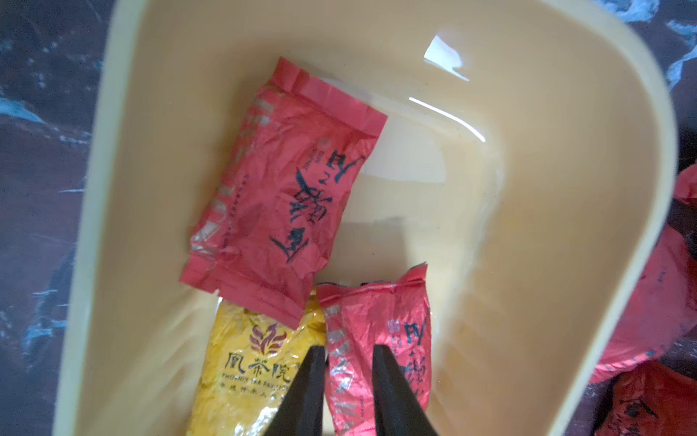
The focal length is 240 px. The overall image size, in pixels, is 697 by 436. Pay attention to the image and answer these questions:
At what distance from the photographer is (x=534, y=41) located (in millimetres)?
73

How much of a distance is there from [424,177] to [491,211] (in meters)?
0.04

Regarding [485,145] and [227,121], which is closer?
[227,121]

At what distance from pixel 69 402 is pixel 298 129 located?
0.11 m

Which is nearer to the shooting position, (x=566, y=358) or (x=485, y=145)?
(x=566, y=358)

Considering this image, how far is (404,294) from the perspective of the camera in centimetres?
11.7

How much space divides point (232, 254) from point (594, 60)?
13.8 centimetres

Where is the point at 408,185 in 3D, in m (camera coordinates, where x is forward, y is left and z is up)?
(0.132, -0.033, 0.016)

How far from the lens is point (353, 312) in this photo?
11.4cm

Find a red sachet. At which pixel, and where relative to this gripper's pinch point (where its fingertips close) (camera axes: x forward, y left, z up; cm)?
(286, 196), offset (0.0, 2.4, 5.8)

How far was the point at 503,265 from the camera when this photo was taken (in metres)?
0.12

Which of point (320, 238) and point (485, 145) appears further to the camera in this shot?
point (485, 145)

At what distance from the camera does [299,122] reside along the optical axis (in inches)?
3.91

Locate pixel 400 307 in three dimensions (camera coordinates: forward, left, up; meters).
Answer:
(0.116, -0.025, -0.040)

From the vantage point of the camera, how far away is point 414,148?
0.422 ft

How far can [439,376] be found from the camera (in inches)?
5.67

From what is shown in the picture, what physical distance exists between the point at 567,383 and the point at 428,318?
51mm

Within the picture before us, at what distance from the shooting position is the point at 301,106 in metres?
0.10
